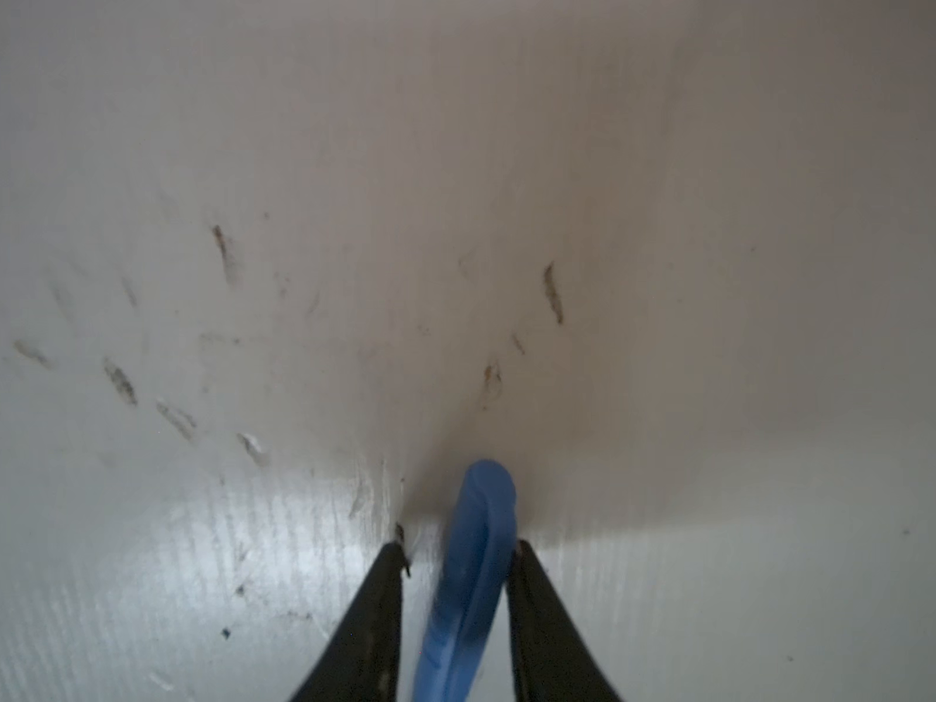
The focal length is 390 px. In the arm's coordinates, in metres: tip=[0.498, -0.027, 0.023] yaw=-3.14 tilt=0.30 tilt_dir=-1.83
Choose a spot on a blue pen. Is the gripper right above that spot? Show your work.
Blue pen: at (471, 577)
Going straight down, the gripper lands at: (450, 565)
Error right in the image ≈ 0.004 m
Error up in the image ≈ 0.001 m
Image right, in the arm's axes = (cos(yaw), sin(yaw)) = (cos(-3.14), sin(-3.14)) = (-1.000, -0.002)
Image up, in the arm's axes = (-sin(yaw), cos(yaw)) = (0.002, -1.000)
Move = error right × image right + error up × image up = 0.004 × (-1.000, -0.002) + 0.001 × (0.002, -1.000) = (-0.004, -0.001) m
Target = tip + move = (0.498, -0.027) + (-0.004, -0.001) = (0.494, -0.028) m
Distance to move = √((-0.004)² + (-0.001)²) = 0.004 m
Lined up (within 0.02 m)? 0.004 < 0.02, so yes
